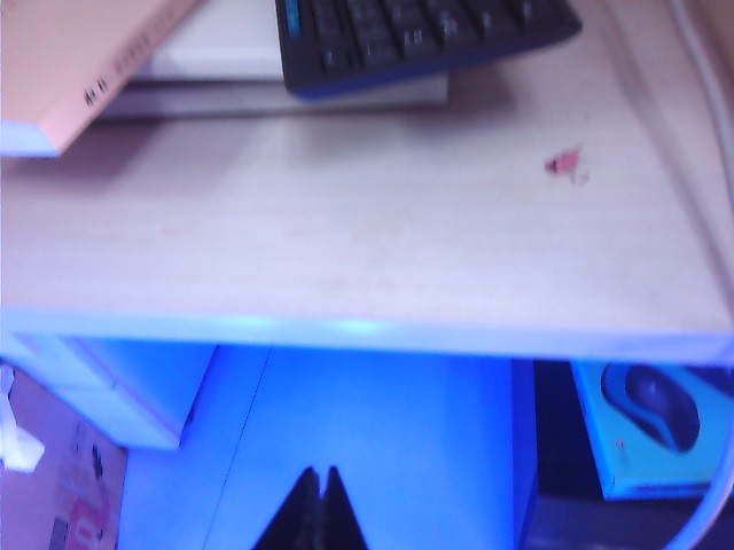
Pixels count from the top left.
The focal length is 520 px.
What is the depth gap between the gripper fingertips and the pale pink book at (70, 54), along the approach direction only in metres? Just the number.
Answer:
0.256
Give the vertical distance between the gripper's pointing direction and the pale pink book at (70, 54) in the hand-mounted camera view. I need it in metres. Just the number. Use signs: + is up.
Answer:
+0.032
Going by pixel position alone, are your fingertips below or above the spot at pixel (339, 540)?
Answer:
above
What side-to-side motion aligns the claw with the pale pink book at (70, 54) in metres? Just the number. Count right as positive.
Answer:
-0.170
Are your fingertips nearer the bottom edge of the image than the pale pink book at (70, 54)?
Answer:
yes
